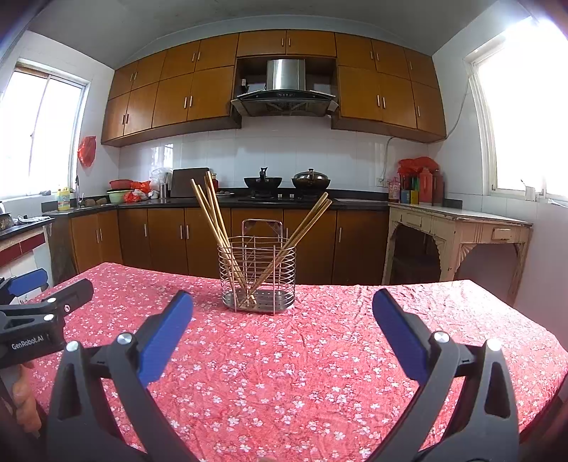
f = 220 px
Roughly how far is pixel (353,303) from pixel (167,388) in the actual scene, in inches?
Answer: 15.2 inches.
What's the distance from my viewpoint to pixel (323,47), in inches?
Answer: 55.6 inches.
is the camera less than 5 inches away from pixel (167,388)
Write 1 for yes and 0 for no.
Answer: 0
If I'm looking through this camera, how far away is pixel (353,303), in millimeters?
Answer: 437 millimeters.
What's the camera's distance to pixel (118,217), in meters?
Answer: 1.571 meters.
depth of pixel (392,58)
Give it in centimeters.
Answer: 138.1 centimeters.
